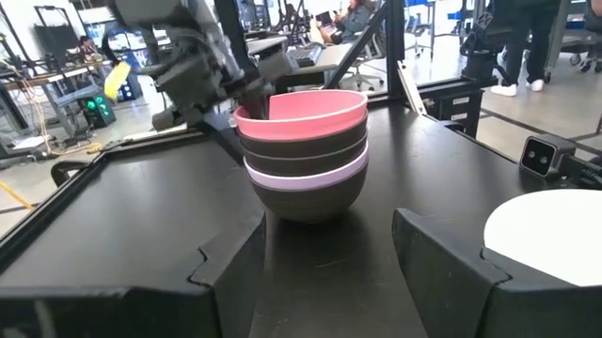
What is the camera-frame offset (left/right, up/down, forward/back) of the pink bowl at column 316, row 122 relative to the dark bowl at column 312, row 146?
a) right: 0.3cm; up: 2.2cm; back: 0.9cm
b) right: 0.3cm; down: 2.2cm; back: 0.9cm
a)

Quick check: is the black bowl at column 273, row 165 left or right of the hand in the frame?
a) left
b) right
a)

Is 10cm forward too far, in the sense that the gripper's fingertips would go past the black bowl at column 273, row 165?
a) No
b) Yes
a)

